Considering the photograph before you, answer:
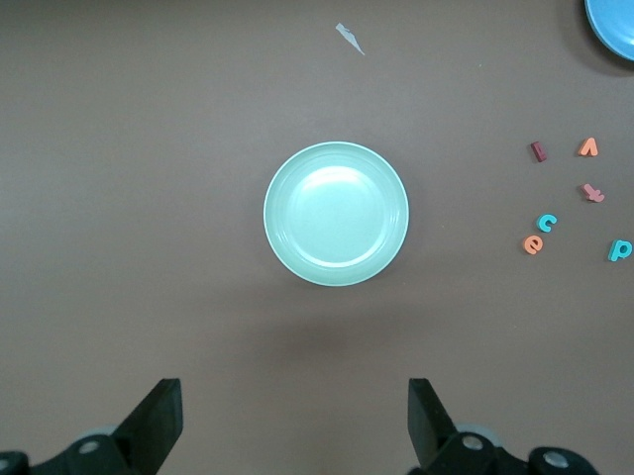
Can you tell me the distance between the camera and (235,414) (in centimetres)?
58.4

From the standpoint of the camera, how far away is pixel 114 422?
0.589 metres

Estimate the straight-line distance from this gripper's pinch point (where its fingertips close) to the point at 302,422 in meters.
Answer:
0.470

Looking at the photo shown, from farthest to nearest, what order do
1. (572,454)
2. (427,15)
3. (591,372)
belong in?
(591,372)
(427,15)
(572,454)

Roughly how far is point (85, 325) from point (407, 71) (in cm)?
59.4

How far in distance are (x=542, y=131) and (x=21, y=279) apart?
2.564 feet

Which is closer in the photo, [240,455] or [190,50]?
[190,50]

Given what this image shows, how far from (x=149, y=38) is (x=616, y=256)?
0.721 meters

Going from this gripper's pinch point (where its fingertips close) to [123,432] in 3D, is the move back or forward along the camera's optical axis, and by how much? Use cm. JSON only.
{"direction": "back", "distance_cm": 5.0}

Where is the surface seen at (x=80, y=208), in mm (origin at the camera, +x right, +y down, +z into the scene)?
(-346, -49, 551)

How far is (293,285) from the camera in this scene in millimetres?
559

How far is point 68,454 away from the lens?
101 millimetres

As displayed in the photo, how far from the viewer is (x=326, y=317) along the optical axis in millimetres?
563

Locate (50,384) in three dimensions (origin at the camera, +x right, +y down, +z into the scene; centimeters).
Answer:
(-41.5, 21.9, 58.4)

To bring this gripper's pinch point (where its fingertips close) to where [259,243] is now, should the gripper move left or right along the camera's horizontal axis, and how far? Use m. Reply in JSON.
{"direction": "left", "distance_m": 0.077}

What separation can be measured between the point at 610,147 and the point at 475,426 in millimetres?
446

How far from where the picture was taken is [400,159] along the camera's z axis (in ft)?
1.757

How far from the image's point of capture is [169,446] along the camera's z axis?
0.449 feet

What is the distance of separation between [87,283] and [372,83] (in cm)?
50.3

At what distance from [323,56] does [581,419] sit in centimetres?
65.3

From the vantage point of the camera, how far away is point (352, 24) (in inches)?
20.27

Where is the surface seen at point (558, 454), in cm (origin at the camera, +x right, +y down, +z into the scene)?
(6.0, 5.3, 9.5)

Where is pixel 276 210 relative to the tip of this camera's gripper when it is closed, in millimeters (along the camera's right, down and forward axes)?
(-49, -106, 366)

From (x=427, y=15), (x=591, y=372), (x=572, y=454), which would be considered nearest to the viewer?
(x=572, y=454)

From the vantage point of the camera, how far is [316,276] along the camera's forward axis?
1.763ft

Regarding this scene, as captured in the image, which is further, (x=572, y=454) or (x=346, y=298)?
(x=346, y=298)

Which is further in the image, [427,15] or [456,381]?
[456,381]
